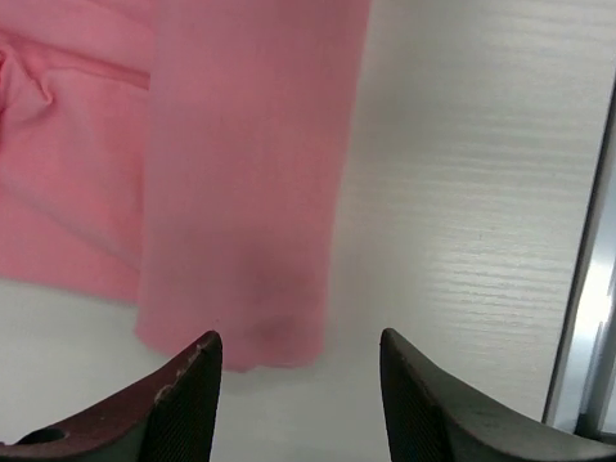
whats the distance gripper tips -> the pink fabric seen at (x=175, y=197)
7.2 cm.
